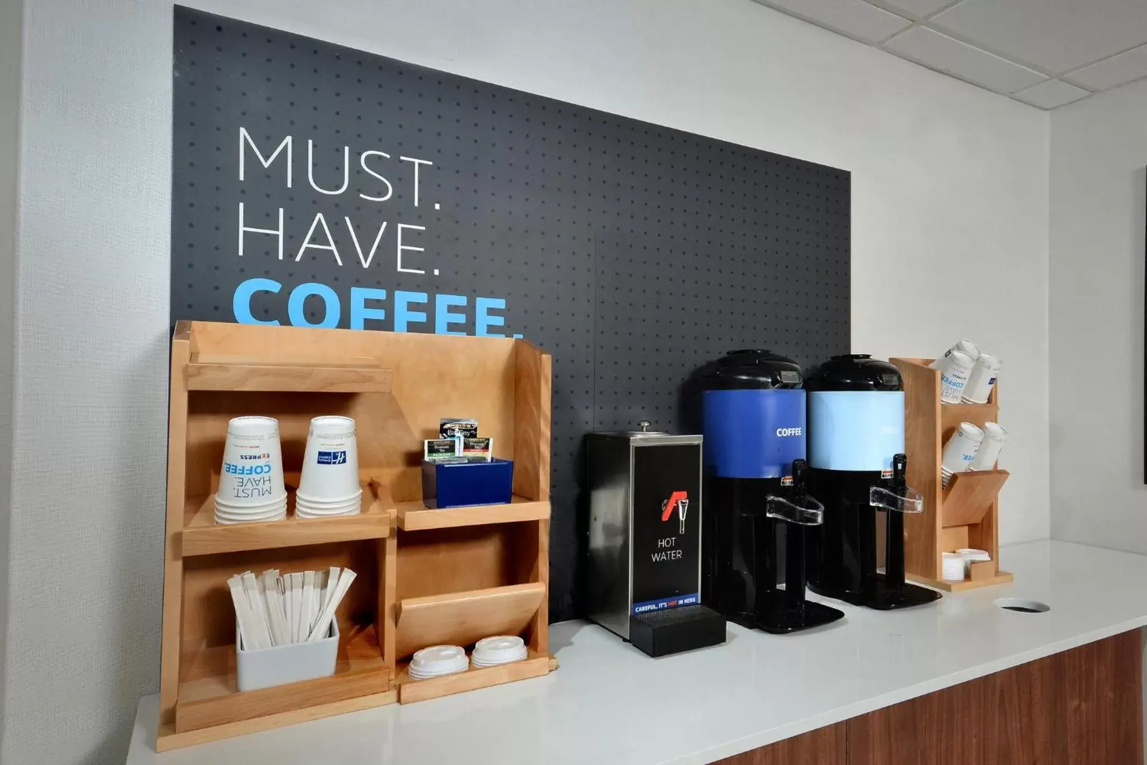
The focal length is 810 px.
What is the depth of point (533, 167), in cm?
162.8
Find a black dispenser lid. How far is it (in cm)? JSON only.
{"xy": [751, 371], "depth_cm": 160.7}
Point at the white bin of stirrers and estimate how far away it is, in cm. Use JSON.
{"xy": [285, 661], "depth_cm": 117.2}
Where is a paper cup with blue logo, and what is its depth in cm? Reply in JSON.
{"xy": [251, 467], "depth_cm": 113.9}
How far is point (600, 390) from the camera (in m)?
1.680
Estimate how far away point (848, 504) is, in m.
1.725
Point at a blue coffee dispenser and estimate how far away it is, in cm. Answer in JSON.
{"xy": [756, 492], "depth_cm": 156.8}
